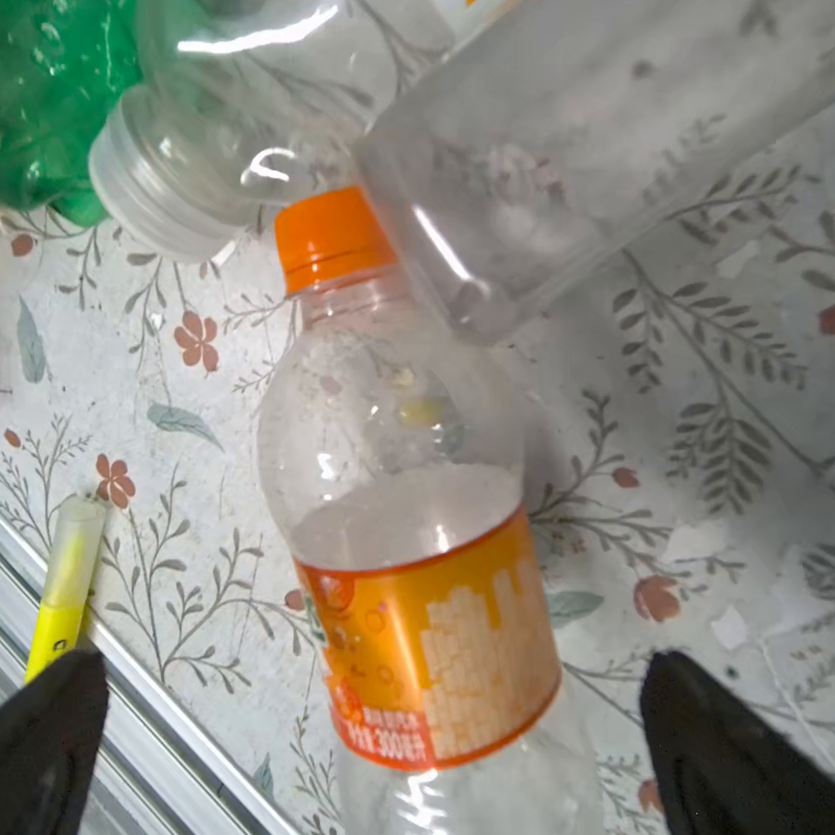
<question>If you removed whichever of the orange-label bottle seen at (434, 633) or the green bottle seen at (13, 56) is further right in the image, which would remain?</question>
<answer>the green bottle</answer>
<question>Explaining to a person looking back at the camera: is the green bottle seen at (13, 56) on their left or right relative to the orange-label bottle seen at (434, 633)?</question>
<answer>right</answer>
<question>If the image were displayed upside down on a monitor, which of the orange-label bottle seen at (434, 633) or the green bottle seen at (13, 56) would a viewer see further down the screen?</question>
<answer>the green bottle</answer>
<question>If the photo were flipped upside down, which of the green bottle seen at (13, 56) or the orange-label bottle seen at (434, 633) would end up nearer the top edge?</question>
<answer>the orange-label bottle</answer>
